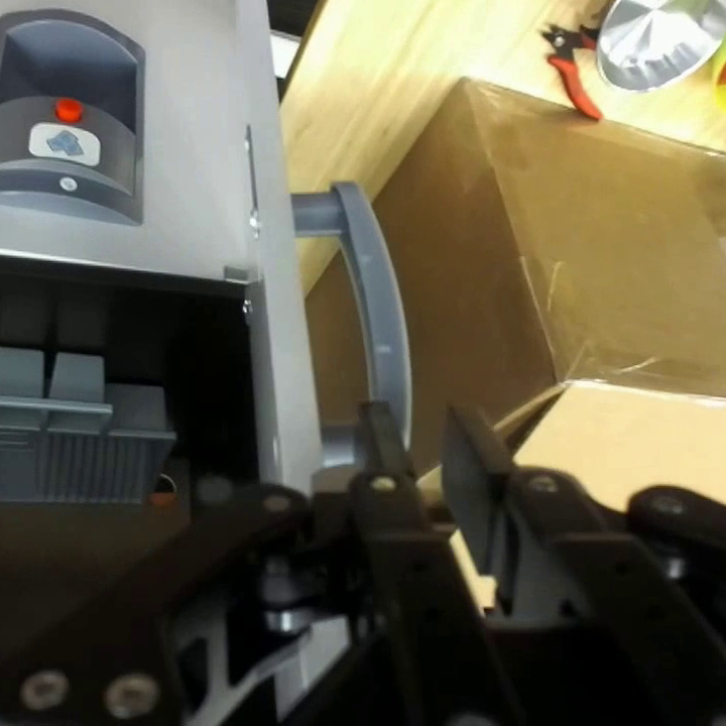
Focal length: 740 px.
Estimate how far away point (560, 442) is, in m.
0.574
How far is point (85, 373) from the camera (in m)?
0.525
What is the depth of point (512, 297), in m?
0.578
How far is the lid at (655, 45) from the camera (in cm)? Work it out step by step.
Real size ~ 9.8 cm
Edge pixels: (597, 45), (718, 45)
Apparent size = 718 - 597 = 121 px
Depth = focal length * real size / apparent size = 740 * 9.8 / 121 = 59.9 cm
